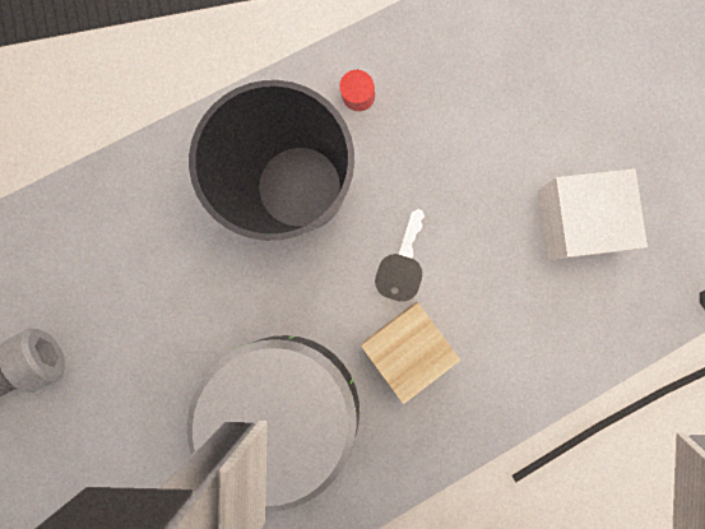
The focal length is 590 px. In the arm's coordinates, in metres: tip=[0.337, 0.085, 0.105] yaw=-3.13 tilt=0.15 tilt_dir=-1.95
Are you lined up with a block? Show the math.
Block: pixel (409, 352)
Where the gripper would land: (430, 372)
Error right in the image ≈ -0.012 m
Error up in the image ≈ 0.010 m
Image right, in the arm's axes = (cos(yaw), sin(yaw)) = (cos(-3.13), sin(-3.13)) = (-1.000, -0.012)
Image up, in the arm's axes = (-sin(yaw), cos(yaw)) = (0.012, -1.000)
Move = error right * image right + error up * image up = -0.012 * (-1.000, -0.012) + 0.010 * (0.012, -1.000) = (0.012, -0.010) m
Target = tip + move = (0.337, 0.085) + (0.012, -0.010) = (0.349, 0.075) m
Length of the move = sqrt(0.012^2 + (-0.010)^2) = 0.016 m
Lined up (within 0.02 m)? 0.016 < 0.02, so yes
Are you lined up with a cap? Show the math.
Cap: pixel (357, 89)
Where the gripper would land: (430, 372)
Error right in the image ≈ -0.046 m
Error up in the image ≈ 0.154 m
Image right, in the arm's axes = (cos(yaw), sin(yaw)) = (cos(-3.13), sin(-3.13)) = (-1.000, -0.012)
Image up, in the arm's axes = (-sin(yaw), cos(yaw)) = (0.012, -1.000)
Move = error right * image right + error up * image up = -0.046 * (-1.000, -0.012) + 0.154 * (0.012, -1.000) = (0.048, -0.153) m
Target = tip + move = (0.337, 0.085) + (0.048, -0.153) = (0.385, -0.068) m
Length of the move = sqrt(0.048^2 + (-0.153)^2) = 0.160 m
Lined up (within 0.02 m)? 0.160 >= 0.02, so no
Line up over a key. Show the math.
Key: pixel (402, 267)
Where the gripper would land: (430, 372)
Error right in the image ≈ -0.017 m
Error up in the image ≈ 0.055 m
Image right, in the arm's axes = (cos(yaw), sin(yaw)) = (cos(-3.13), sin(-3.13)) = (-1.000, -0.012)
Image up, in the arm's axes = (-sin(yaw), cos(yaw)) = (0.012, -1.000)
Move = error right * image right + error up * image up = -0.017 * (-1.000, -0.012) + 0.055 * (0.012, -1.000) = (0.018, -0.055) m
Target = tip + move = (0.337, 0.085) + (0.018, -0.055) = (0.355, 0.030) m
Length of the move = sqrt(0.018^2 + (-0.055)^2) = 0.058 m
Lined up before the move (within 0.02 m)? 0.058 >= 0.02, so no
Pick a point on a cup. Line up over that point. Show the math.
Cup: pixel (272, 159)
Where the gripper would land: (430, 372)
Error right in the image ≈ -0.095 m
Error up in the image ≈ 0.114 m
Image right, in the arm's axes = (cos(yaw), sin(yaw)) = (cos(-3.13), sin(-3.13)) = (-1.000, -0.012)
Image up, in the arm's axes = (-sin(yaw), cos(yaw)) = (0.012, -1.000)
Move = error right * image right + error up * image up = -0.095 * (-1.000, -0.012) + 0.114 * (0.012, -1.000) = (0.096, -0.113) m
Target = tip + move = (0.337, 0.085) + (0.096, -0.113) = (0.433, -0.028) m
Length of the move = sqrt(0.096^2 + (-0.113)^2) = 0.148 m
Lined up before the move (within 0.02 m)? 0.148 >= 0.02, so no
